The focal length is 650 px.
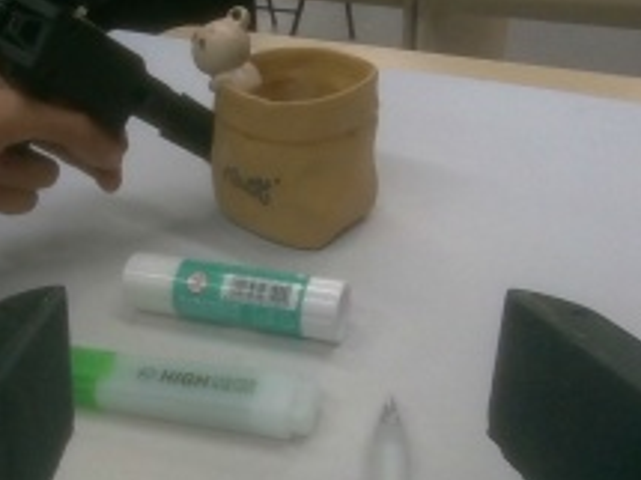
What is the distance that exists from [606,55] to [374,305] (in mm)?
2409

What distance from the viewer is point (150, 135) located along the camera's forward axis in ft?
1.47

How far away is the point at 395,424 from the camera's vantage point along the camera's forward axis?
22.1 centimetres

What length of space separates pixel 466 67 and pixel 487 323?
1.172 feet

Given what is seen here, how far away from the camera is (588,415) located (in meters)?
0.08

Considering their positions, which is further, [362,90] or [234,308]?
[362,90]

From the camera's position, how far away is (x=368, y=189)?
1.069 ft

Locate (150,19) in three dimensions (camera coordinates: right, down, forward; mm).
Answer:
(-312, -403, 1179)

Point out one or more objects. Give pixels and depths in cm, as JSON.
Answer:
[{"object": "green highlighter", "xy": [195, 389], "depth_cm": 22.8}, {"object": "glue stick", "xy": [234, 293], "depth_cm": 26.3}, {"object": "cup", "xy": [296, 144], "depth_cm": 29.2}]

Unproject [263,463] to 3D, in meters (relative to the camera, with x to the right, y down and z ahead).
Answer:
(-0.019, 0.077, 0.217)

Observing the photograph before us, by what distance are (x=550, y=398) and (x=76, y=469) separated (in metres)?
0.18

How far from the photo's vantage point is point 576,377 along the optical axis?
8.5 cm

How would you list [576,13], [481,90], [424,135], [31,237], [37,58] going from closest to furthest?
[37,58]
[31,237]
[424,135]
[481,90]
[576,13]

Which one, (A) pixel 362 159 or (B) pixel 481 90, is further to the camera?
(B) pixel 481 90

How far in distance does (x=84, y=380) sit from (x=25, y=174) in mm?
108

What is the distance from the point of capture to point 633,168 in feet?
1.23

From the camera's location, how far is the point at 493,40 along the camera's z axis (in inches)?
88.77

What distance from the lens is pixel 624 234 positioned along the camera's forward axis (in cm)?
32.5
